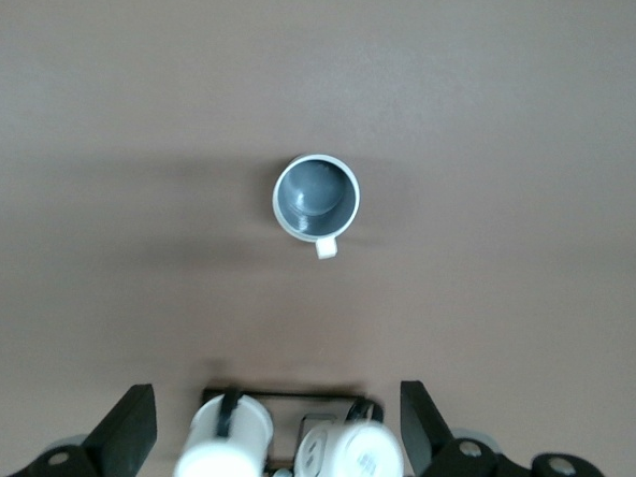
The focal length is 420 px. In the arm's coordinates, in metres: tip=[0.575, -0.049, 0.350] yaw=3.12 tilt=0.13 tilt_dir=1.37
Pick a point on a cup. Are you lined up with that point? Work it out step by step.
Cup: at (222, 459)
Where the gripper would land: (298, 231)
Gap right in the image ≈ -0.077 m
Gap up in the image ≈ -0.215 m
Image right, in the arm's axes = (cos(yaw), sin(yaw)) = (cos(3.12), sin(3.12)) = (-1.000, 0.022)
Image up, in the arm's axes = (-sin(yaw), cos(yaw)) = (-0.022, -1.000)
Move = gap right × image right + gap up × image up = -0.077 × (-1.000, 0.022) + (-0.215) × (-0.022, -1.000) = (0.082, 0.213) m
Target = tip + move = (0.575, -0.049) + (0.082, 0.213) = (0.657, 0.164) m
Length of the move = √(0.082² + 0.213²) = 0.228 m
Lined up (within 0.02 m)? 0.228 ≥ 0.02, so no
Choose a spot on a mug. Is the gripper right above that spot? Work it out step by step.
Mug: at (351, 457)
Where the gripper would land: (298, 231)
Gap right in the image ≈ 0.051 m
Gap up in the image ≈ -0.216 m
Image right, in the arm's axes = (cos(yaw), sin(yaw)) = (cos(3.12), sin(3.12)) = (-1.000, 0.022)
Image up, in the arm's axes = (-sin(yaw), cos(yaw)) = (-0.022, -1.000)
Move = gap right × image right + gap up × image up = 0.051 × (-1.000, 0.022) + (-0.216) × (-0.022, -1.000) = (-0.046, 0.217) m
Target = tip + move = (0.575, -0.049) + (-0.046, 0.217) = (0.529, 0.168) m
Length of the move = √((-0.046)² + 0.217²) = 0.222 m
Lined up (within 0.02 m)? 0.222 ≥ 0.02, so no
